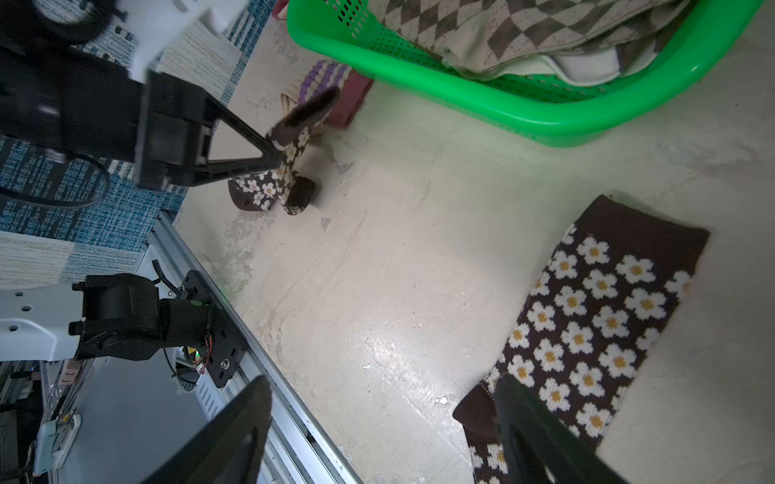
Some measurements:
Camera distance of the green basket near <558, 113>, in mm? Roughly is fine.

153 mm

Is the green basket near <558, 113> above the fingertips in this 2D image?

yes

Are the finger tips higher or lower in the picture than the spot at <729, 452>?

higher

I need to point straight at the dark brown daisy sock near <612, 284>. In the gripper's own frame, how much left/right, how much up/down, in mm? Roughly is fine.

right by 167 mm / down by 29 mm

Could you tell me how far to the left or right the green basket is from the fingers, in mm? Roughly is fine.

right by 97 mm

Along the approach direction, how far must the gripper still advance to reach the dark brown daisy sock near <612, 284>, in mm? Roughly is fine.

104 mm

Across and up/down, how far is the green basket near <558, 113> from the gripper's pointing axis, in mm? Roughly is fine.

right by 97 mm / up by 79 mm

